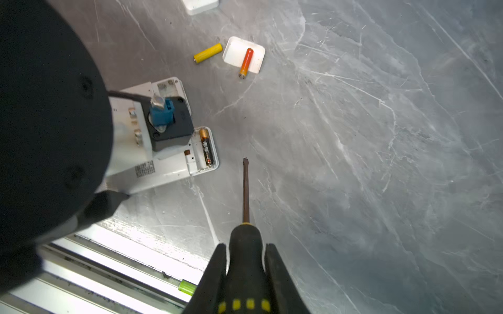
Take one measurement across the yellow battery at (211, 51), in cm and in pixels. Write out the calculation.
Real size ≈ 4.4 cm
Edges: (194, 60), (221, 46)
Apparent size = √((221 − 194)² + (60 − 46)²) = 30 px
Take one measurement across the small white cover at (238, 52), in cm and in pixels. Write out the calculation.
Real size ≈ 5.8 cm
Edges: (225, 47), (262, 61)
Apparent size = √((262 − 225)² + (61 − 47)²) = 40 px
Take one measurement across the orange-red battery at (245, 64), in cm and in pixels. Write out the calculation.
Real size ≈ 4.4 cm
Edges: (241, 77), (251, 48)
Apparent size = √((251 − 241)² + (77 − 48)²) = 31 px
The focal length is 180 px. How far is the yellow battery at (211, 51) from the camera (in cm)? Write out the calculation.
Distance from the camera = focal length × real size ÷ apparent size = 180 × 4.4 ÷ 30 = 26.4 cm
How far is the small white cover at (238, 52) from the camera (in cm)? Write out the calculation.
Distance from the camera = focal length × real size ÷ apparent size = 180 × 5.8 ÷ 40 = 26.1 cm
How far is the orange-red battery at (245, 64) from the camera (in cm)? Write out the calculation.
Distance from the camera = focal length × real size ÷ apparent size = 180 × 4.4 ÷ 31 = 25.5 cm
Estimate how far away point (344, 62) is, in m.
0.278
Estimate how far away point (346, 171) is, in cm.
24.3
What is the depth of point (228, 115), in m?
0.244
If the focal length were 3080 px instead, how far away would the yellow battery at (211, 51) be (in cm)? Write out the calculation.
Distance from the camera = focal length × real size ÷ apparent size = 3080 × 4.4 ÷ 30 = 451.7 cm
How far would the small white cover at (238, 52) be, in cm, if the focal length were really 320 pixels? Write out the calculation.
Distance from the camera = focal length × real size ÷ apparent size = 320 × 5.8 ÷ 40 = 46.4 cm
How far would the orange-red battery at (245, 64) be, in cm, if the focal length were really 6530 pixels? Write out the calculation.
Distance from the camera = focal length × real size ÷ apparent size = 6530 × 4.4 ÷ 31 = 926.8 cm
